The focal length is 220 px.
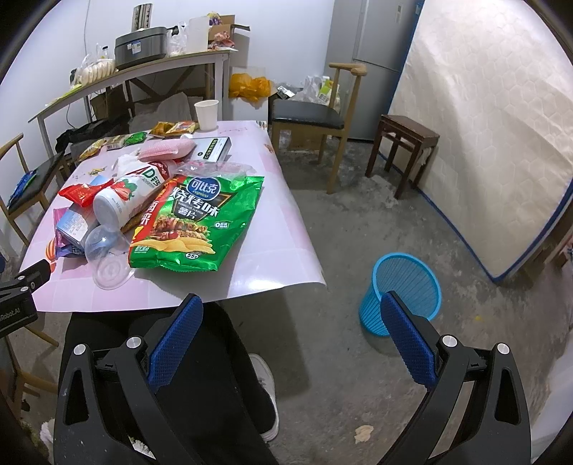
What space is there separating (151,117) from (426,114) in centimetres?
180.1

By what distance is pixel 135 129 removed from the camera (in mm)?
945

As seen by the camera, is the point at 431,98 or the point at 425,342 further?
the point at 431,98

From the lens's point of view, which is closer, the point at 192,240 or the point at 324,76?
the point at 192,240

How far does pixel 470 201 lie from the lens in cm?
97.8

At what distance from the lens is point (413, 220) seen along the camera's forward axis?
113.2cm

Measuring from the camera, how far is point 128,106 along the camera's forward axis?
4.360 ft

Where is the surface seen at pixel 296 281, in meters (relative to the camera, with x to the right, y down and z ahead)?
(0.006, 0.054, 0.251)

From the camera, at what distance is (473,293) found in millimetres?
814

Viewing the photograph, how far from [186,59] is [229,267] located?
0.863m

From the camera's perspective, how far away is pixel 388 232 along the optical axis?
1038 millimetres

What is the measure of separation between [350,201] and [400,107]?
38.50 inches

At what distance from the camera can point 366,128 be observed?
171.7cm

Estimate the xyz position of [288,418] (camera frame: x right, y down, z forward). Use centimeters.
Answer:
(-0.9, 52.8, 46.9)

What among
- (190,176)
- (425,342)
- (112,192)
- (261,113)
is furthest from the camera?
(261,113)

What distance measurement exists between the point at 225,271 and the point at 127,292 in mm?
133

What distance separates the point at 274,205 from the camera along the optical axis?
0.342 meters

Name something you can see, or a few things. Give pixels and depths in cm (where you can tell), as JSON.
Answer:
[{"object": "chip bag", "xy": [197, 222], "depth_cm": 27.9}, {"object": "dark stool", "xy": [404, 142], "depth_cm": 107.4}, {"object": "blue mesh bin", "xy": [404, 290]}, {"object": "leaning mattress", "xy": [494, 125]}]
